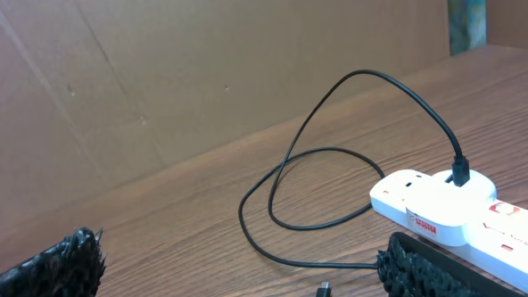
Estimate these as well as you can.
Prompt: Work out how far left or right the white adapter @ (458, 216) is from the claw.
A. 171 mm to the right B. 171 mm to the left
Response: A

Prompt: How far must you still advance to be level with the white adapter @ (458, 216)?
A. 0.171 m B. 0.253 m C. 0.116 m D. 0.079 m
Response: C

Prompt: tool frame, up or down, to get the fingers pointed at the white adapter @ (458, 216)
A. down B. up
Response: A

